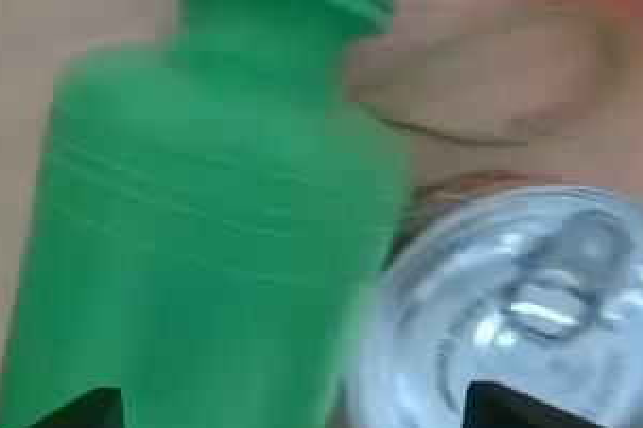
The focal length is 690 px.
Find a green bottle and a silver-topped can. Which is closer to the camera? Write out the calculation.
Green bottle: at (204, 301), depth: about 12.2 cm
Silver-topped can: at (542, 348), depth: about 15.8 cm
Comparison: 12.2 < 15.8
Answer: green bottle
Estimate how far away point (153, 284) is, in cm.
12.1
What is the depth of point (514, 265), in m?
0.150
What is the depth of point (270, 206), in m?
0.117
